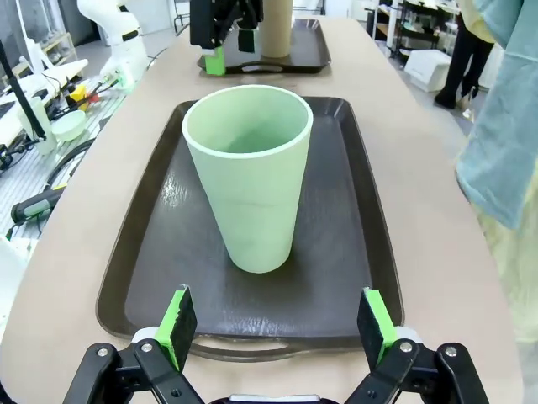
(1) The green cup: how wide? Round it. Reply in plain English.
Solution: Around 0.07 meters, I'd say.
(2) Tell me the distance between the camera and the green cup. Round it. Reply in plain English.
Solution: Approximately 0.18 meters.
